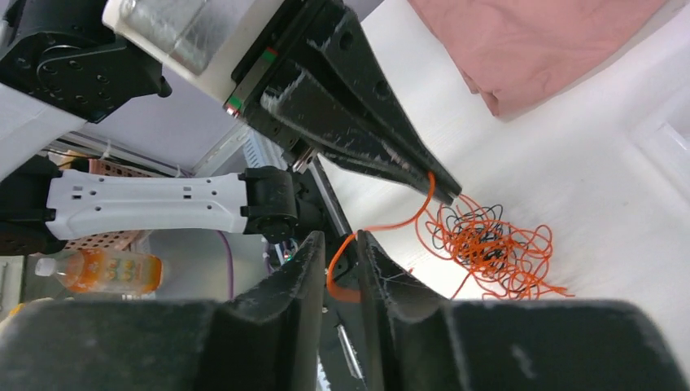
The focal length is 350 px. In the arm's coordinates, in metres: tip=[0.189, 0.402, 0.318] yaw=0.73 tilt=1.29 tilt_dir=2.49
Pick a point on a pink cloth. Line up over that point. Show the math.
Pink cloth: at (523, 45)
Going straight down, the gripper lands at: (492, 289)
Offset right in the picture: about 0.080 m
Offset up in the picture: about 0.279 m
Picture right, in the arm's axes = (cos(yaw), sin(yaw)) = (cos(0.73), sin(0.73)) = (0.745, 0.667)
Picture up, in the arm's axes = (-sin(yaw), cos(yaw)) = (-0.667, 0.745)
Move = offset right * picture right + offset up * picture up = 0.080 * (0.745, 0.667) + 0.279 * (-0.667, 0.745) = (-0.126, 0.261) m
Target = tip + move = (0.189, 0.402) + (-0.126, 0.261) = (0.063, 0.663) m
Distance to move = sqrt((-0.126)^2 + 0.261^2) = 0.290 m
Lined up already (within 0.02 m)? 0.290 >= 0.02, so no
